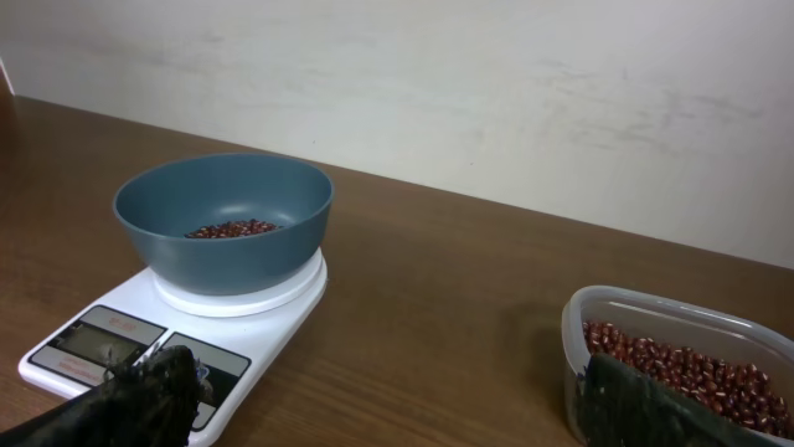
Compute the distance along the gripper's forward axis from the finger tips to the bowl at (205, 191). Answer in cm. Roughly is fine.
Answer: I'd say 30cm.
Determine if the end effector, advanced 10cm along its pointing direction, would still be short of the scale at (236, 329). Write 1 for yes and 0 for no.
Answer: 1
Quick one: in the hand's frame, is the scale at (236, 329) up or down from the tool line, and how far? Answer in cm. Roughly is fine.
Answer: The gripper should go 13cm down.
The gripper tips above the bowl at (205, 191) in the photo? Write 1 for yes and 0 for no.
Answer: 0.
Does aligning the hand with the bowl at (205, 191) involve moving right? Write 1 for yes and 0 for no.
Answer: 0
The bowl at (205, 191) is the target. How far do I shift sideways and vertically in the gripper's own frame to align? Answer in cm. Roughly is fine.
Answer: Move 19cm left and 6cm down.
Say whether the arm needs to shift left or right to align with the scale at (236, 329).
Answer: From what I can see, left.
